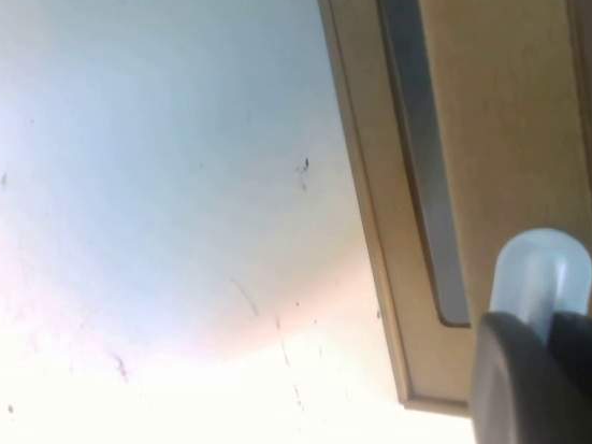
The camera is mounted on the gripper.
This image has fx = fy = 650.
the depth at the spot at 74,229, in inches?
8.5 in.
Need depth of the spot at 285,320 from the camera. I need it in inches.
11.9 in.
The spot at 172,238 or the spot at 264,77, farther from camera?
The spot at 264,77.
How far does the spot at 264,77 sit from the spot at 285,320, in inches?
4.6 in.
